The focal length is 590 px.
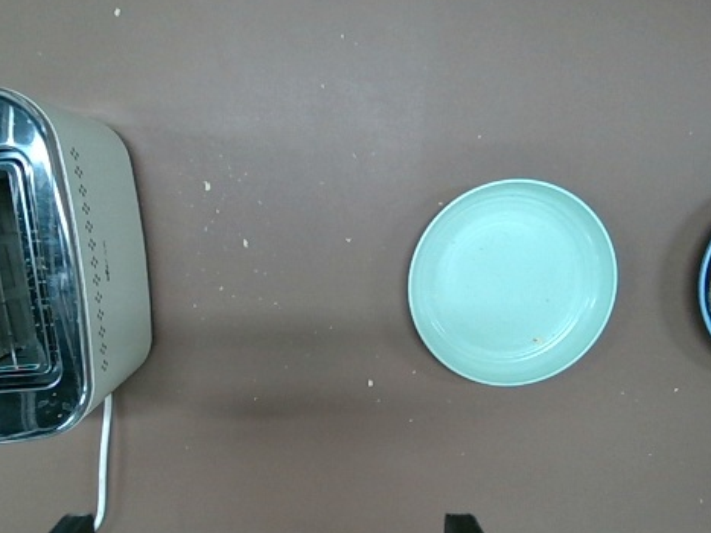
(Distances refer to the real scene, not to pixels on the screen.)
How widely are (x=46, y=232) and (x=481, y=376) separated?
0.41m

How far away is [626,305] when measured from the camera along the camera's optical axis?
1.994 ft

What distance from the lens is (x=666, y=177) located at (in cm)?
59.6

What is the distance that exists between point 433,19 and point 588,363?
369mm

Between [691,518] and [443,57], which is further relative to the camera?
[691,518]

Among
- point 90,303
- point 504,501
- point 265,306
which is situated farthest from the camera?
point 504,501

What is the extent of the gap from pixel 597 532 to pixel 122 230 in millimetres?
574

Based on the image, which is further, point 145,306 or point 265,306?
point 265,306

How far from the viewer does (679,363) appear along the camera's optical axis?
0.62m

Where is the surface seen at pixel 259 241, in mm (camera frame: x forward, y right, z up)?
(576, -95, 24)

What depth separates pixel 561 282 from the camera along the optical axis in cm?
59.2

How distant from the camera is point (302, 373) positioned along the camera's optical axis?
0.59 m

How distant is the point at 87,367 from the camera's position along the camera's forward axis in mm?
405

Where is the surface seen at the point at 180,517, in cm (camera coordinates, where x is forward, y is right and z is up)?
(60.2, -18.7, -26.8)

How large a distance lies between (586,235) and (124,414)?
49.5 centimetres

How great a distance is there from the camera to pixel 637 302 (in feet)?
2.00

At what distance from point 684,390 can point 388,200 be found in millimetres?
362

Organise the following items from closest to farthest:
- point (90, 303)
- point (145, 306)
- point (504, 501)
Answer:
point (90, 303)
point (145, 306)
point (504, 501)

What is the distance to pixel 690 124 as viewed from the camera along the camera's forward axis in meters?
0.59

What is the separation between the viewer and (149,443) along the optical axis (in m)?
0.59

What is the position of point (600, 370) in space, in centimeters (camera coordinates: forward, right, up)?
(61.4, 24.8, -10.7)

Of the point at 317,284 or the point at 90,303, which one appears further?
the point at 317,284

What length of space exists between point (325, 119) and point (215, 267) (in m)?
0.18
